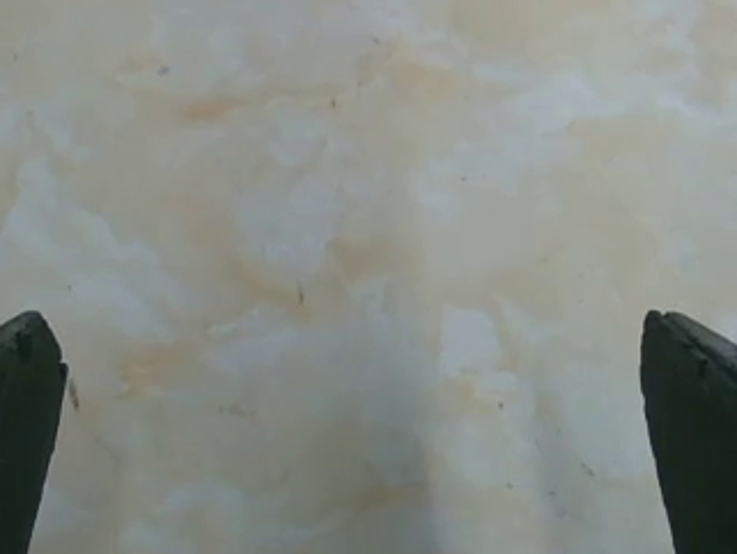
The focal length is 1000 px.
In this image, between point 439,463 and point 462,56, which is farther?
point 462,56

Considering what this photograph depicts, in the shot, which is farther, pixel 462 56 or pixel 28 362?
pixel 462 56

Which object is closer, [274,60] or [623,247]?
[623,247]

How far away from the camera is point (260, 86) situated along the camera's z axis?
263 mm

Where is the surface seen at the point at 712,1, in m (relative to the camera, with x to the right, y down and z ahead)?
(0.096, -0.077, 0.273)

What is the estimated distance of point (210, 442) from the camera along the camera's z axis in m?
0.219

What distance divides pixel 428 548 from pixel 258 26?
0.482 feet

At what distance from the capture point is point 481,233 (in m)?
0.241

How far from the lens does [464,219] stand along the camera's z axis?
24.3 centimetres

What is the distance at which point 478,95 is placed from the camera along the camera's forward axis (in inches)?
10.24

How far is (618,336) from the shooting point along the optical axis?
0.229m

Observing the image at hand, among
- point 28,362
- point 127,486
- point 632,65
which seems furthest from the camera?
point 632,65

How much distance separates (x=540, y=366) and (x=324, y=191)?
68 mm

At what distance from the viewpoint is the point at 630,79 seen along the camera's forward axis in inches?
10.28

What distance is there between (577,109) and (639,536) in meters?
0.108

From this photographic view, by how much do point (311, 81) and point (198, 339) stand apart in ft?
0.256

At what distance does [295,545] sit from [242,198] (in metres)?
0.086

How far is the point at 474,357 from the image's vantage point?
0.746 feet

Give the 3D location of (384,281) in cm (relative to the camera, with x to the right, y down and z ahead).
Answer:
(0.4, 0.1, 23.6)

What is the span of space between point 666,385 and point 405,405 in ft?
0.298

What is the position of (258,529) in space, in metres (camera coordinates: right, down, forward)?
(-0.023, 0.052, 0.211)

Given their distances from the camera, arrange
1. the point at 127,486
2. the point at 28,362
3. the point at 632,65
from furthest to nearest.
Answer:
the point at 632,65 → the point at 127,486 → the point at 28,362

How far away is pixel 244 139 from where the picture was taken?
25.6 cm
